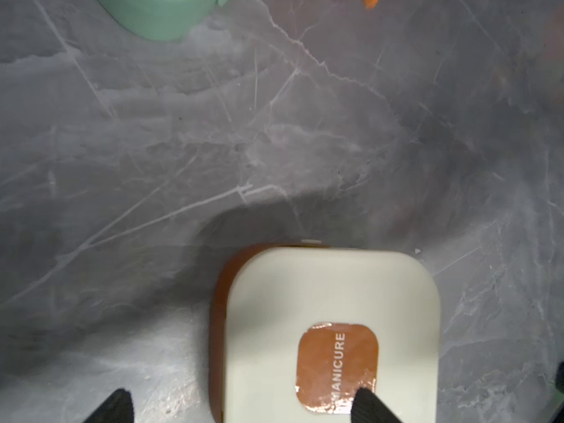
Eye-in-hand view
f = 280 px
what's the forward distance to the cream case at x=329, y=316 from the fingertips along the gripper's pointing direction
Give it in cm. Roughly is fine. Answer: 3 centimetres
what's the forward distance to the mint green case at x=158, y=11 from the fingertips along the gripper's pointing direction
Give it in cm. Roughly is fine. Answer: 8 centimetres
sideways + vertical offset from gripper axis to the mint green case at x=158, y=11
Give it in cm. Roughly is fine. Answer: left by 4 centimetres / up by 12 centimetres
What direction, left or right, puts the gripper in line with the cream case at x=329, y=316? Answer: right
